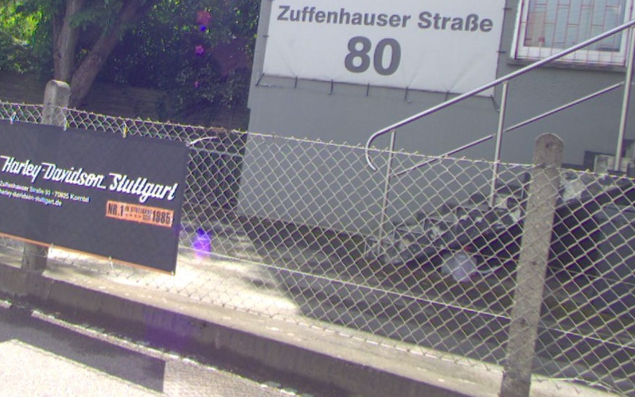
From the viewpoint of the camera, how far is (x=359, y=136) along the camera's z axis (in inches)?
369

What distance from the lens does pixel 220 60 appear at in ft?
57.4

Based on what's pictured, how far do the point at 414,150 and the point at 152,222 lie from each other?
17.5 ft

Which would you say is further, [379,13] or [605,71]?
[379,13]

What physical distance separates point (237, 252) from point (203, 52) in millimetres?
10786

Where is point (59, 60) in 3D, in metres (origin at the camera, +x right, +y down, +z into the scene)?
(-5.90, -3.02, 15.42)

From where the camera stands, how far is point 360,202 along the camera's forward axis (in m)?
9.36

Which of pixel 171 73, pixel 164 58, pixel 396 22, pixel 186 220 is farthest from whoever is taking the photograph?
pixel 171 73

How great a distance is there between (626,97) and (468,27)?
183 centimetres

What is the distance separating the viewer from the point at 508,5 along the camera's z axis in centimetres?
874

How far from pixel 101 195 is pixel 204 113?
12.3 m

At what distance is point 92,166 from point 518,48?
5.87 metres

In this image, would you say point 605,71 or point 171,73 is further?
point 171,73

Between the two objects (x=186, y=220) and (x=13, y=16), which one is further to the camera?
(x=13, y=16)

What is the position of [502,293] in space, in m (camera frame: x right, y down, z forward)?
(1.68, 0.84, 7.18)

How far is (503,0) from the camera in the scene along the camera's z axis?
877 cm

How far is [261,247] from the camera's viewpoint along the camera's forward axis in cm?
772

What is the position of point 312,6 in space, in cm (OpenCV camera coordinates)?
(-8, -248, 950)

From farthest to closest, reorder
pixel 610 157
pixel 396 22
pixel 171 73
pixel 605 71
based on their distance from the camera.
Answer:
pixel 171 73 > pixel 396 22 > pixel 605 71 > pixel 610 157

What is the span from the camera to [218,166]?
16.7m

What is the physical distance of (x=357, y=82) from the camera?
931cm

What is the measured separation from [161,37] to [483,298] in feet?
42.6

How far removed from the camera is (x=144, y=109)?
16.7 metres
